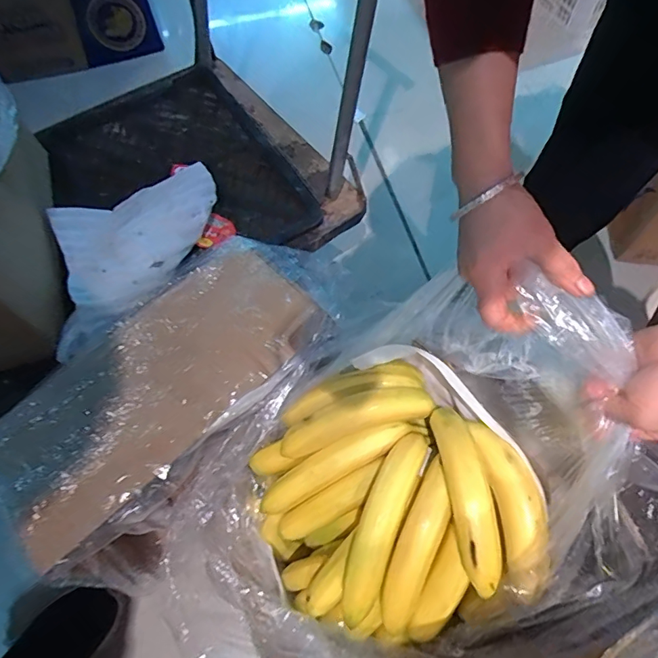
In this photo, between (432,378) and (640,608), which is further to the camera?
(432,378)

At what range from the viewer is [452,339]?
19.42 inches

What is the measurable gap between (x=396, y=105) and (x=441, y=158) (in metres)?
0.240

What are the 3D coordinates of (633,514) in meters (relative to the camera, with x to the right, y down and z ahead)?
(0.290, 0.176, 0.450)

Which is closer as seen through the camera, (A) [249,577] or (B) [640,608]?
(B) [640,608]

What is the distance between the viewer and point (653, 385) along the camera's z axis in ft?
1.111

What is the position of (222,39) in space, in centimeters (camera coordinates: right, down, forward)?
(-33.0, -89.5, 146.0)

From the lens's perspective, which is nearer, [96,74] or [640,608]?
[640,608]

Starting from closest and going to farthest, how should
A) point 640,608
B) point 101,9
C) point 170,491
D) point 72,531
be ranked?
point 640,608, point 72,531, point 170,491, point 101,9

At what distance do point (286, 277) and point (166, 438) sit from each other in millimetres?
256

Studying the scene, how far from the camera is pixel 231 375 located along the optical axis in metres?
0.578

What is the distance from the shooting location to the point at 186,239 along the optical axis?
0.781 metres

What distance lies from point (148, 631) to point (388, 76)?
55.15 inches

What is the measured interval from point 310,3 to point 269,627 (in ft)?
6.401

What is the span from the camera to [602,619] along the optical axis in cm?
42.2

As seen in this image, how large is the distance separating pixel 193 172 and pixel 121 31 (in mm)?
892

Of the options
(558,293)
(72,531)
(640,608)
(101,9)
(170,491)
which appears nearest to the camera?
(558,293)

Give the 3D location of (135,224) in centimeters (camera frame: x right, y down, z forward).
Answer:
(-31.6, -17.0, 76.9)

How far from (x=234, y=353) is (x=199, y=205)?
1.086 ft

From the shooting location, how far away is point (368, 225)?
1121 millimetres

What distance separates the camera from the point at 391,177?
120.7 centimetres

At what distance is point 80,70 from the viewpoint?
1358 millimetres

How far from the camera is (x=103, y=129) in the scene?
952mm
